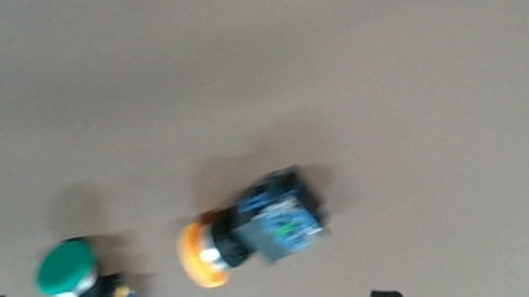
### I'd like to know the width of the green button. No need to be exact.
4 centimetres

